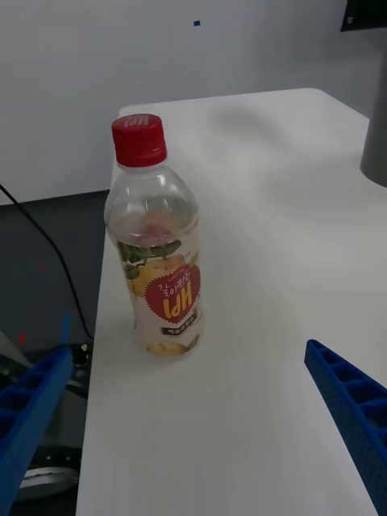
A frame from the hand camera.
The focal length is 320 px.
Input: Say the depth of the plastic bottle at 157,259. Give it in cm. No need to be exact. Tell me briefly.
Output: From the lens, the plastic bottle at 157,259 is about 22 cm away.
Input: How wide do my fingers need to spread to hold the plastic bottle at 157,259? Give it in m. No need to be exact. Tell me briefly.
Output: The real width of the plastic bottle at 157,259 is roughly 0.06 m.
